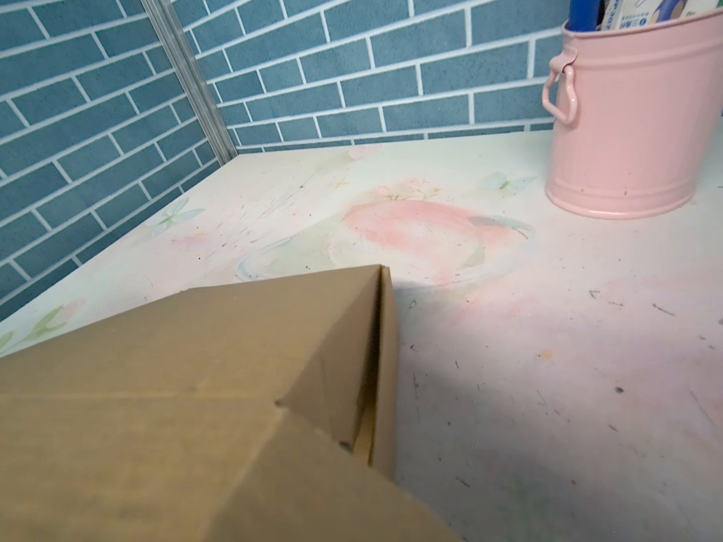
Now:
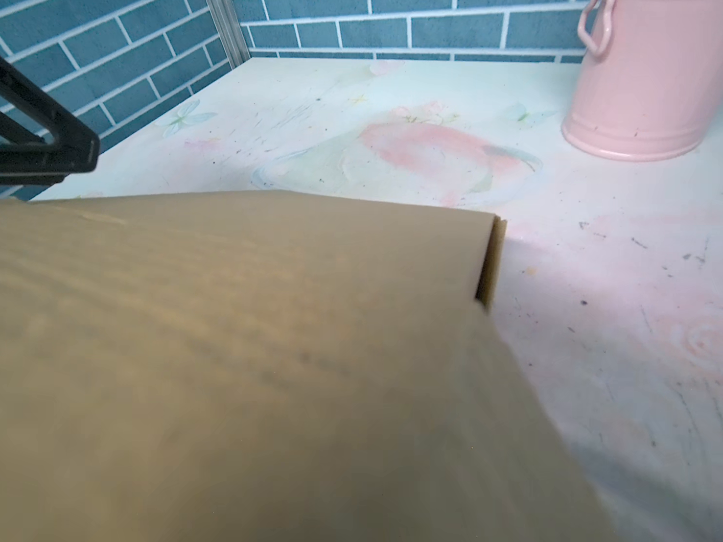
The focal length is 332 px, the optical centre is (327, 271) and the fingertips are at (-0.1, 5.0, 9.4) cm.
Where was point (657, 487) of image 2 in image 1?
out of view
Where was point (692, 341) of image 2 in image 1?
out of view
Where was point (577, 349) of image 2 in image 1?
[628, 455]
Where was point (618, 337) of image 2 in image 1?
[673, 434]
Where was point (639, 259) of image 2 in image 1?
[669, 329]
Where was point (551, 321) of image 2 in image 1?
[586, 418]
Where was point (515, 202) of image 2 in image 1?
[513, 274]
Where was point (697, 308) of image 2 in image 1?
out of view
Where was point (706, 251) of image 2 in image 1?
out of view
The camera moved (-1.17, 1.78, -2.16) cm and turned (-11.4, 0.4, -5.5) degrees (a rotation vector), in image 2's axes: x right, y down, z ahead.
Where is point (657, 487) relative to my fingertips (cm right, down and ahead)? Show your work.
Match in image 1: out of view, so can't triangulate
Depth ≈ 13.7 cm
Right of the camera ≈ 13.7 cm
Down from the camera ≈ 8.4 cm
Offset = (right, down, depth) − fingertips = (13.7, 8.4, 13.7) − (-0.1, 5.0, 9.4) = (13.8, 3.4, 4.3) cm
Between the fingers? no
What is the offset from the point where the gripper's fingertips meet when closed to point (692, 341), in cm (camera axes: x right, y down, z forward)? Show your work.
Match in image 1: out of view, so can't triangulate
Depth ≈ 16.8 cm
Right of the camera ≈ 18.5 cm
Down from the camera ≈ 3.3 cm
Offset = (right, down, depth) − fingertips = (18.5, 3.3, 16.8) − (-0.1, 5.0, 9.4) = (18.6, -1.7, 7.4) cm
Between the fingers? no
